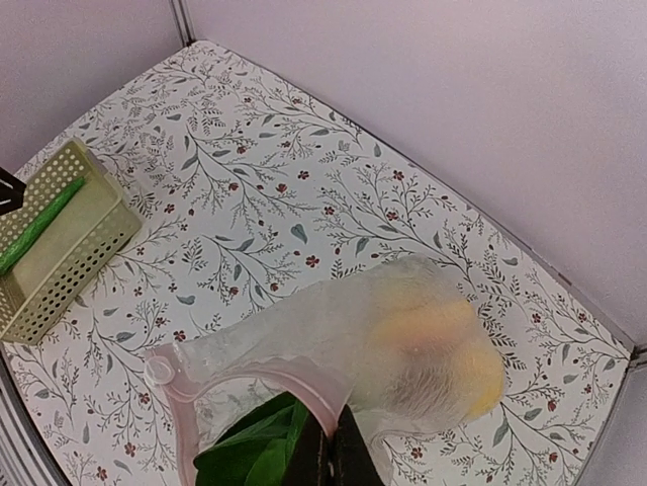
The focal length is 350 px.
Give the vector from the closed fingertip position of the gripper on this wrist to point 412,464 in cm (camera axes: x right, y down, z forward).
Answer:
(10.2, 20.9, 24.4)

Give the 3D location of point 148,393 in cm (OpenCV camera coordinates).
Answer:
(-22.3, 19.2, 36.7)

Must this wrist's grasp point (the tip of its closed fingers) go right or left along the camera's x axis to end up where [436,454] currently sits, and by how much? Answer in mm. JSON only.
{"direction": "right", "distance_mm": 131}

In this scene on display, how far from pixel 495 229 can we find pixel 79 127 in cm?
82.3

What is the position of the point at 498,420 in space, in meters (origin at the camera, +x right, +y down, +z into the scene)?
(0.219, 0.226, 0.357)

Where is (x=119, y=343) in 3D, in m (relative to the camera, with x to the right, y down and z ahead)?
(-0.275, 0.138, 0.393)

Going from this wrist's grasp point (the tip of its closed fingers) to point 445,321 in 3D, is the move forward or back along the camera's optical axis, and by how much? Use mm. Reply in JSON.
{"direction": "forward", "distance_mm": 130}

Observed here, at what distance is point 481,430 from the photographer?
35.2 cm

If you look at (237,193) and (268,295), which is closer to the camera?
(268,295)

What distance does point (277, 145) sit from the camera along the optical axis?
0.544 meters

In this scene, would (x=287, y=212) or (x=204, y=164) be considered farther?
(x=204, y=164)

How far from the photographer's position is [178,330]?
1.332 feet

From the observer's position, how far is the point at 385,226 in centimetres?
47.9

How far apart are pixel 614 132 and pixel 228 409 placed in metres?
0.468

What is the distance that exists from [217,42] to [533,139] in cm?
69.2

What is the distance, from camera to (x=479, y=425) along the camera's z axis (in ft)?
1.166

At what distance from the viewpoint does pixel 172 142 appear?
1.805 feet

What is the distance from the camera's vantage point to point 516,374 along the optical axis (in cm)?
38.3

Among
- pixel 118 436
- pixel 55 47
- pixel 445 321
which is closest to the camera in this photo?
pixel 445 321

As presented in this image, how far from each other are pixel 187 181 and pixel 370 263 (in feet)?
1.015

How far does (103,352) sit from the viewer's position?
38.5 cm

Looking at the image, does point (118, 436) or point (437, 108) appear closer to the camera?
point (118, 436)

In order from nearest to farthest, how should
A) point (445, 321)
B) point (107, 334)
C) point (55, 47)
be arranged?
point (445, 321) < point (107, 334) < point (55, 47)

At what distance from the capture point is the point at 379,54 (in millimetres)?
439

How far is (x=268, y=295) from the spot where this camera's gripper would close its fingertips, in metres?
0.346

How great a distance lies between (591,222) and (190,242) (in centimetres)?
55.4

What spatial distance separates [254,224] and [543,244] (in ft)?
1.422
